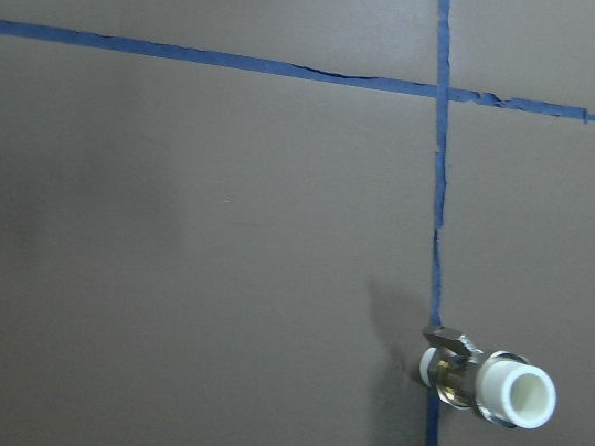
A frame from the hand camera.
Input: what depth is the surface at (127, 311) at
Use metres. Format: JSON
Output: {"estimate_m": 0.332}
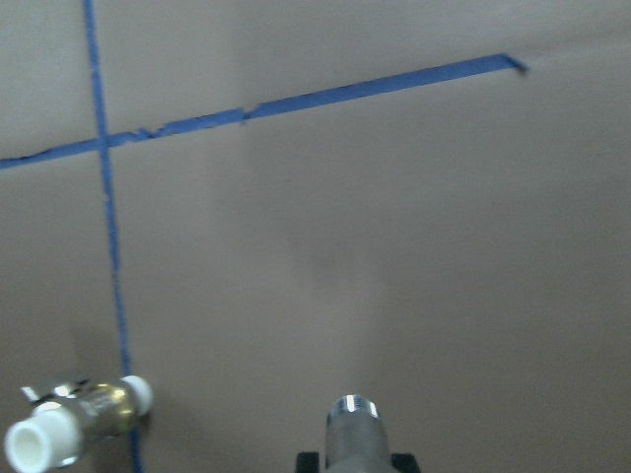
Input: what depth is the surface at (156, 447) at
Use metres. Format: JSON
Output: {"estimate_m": 0.356}
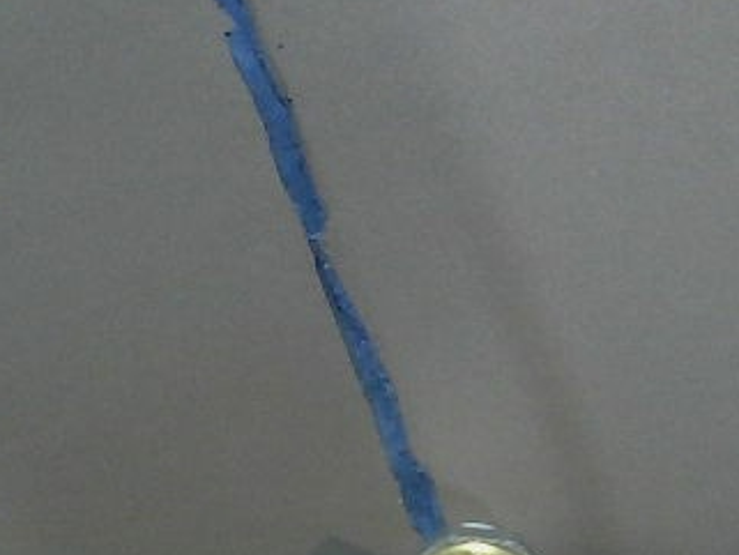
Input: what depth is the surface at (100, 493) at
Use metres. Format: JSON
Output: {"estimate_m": 0.286}
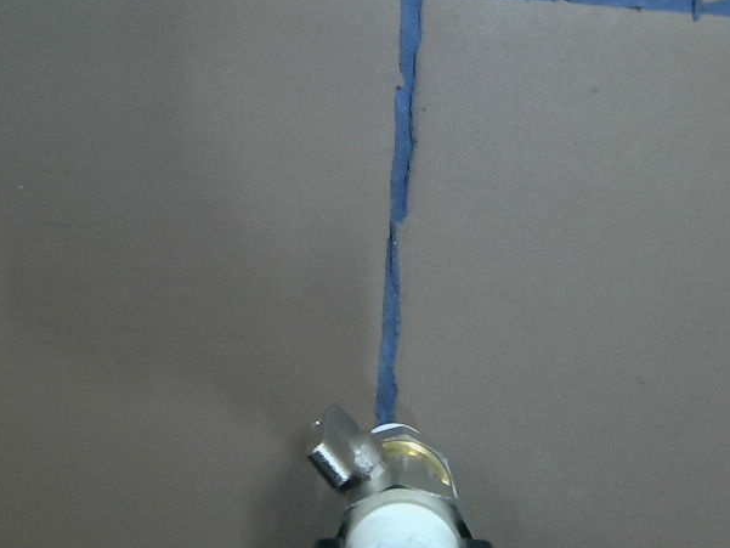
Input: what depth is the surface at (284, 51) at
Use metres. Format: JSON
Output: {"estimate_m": 0.237}
